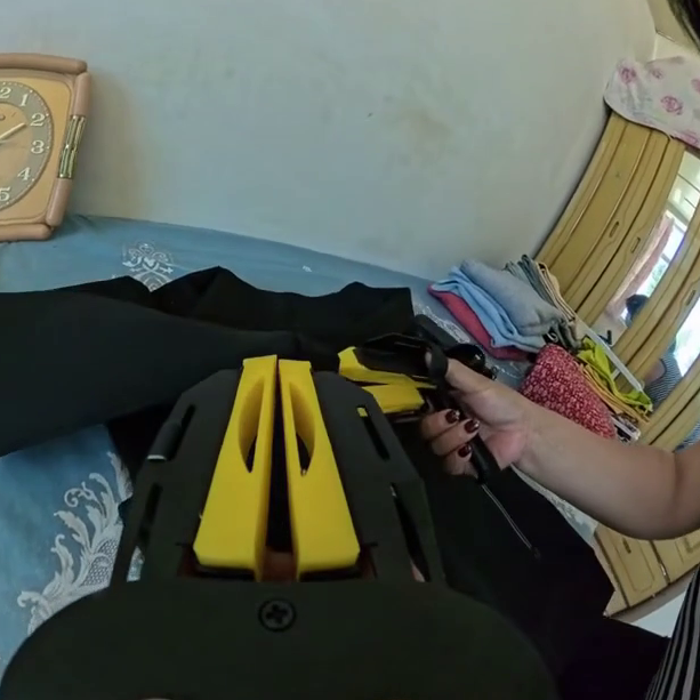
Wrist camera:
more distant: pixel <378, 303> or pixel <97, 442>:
pixel <378, 303>
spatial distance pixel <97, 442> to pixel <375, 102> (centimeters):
100.0
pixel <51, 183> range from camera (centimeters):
38.9
